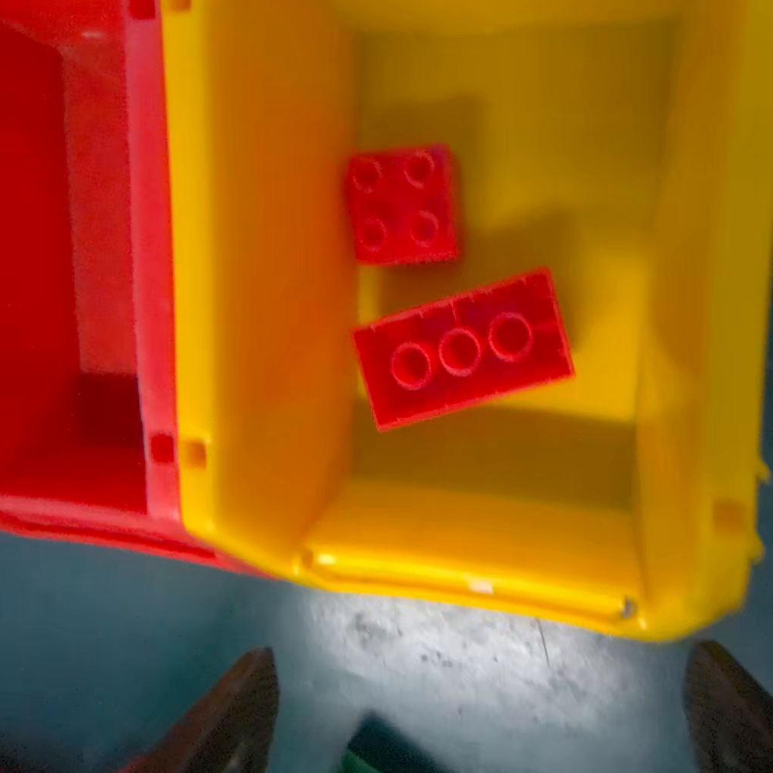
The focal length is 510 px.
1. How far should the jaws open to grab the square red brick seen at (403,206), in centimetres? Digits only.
3.3
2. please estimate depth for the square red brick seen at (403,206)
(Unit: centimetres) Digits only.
15.2
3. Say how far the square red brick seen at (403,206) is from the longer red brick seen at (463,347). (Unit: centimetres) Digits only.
4.3
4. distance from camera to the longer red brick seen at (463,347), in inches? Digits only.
6.0
